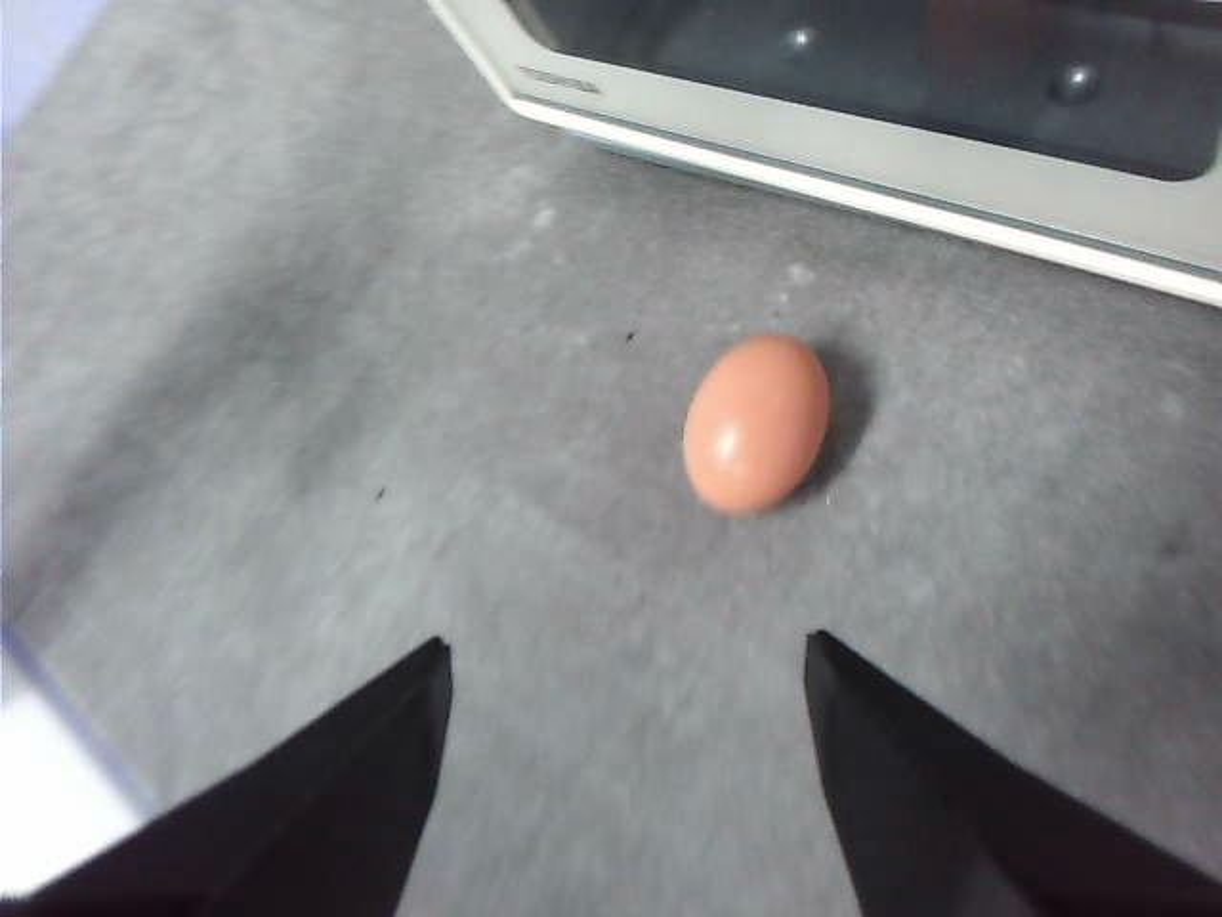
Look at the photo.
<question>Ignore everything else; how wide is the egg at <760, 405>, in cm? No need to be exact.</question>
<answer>4</answer>
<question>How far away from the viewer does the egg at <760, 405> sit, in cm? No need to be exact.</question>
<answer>26</answer>
